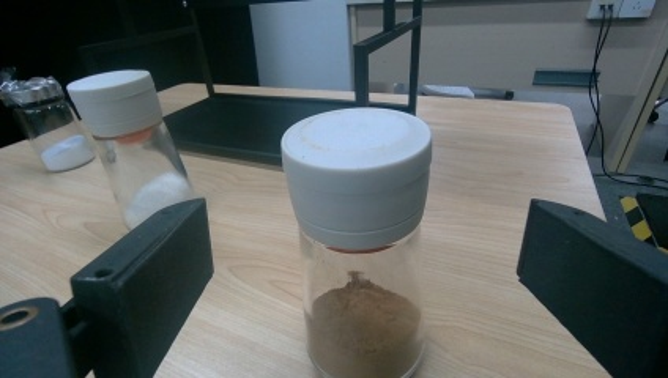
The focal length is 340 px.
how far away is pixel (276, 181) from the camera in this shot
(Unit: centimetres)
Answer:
approx. 44 cm
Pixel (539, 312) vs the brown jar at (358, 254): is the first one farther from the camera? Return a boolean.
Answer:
true
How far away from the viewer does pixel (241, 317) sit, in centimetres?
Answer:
approx. 26 cm
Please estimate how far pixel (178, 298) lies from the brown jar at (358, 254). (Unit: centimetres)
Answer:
approx. 9 cm
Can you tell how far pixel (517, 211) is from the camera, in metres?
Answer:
approx. 0.34 m
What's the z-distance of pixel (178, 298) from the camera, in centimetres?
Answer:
approx. 8 cm
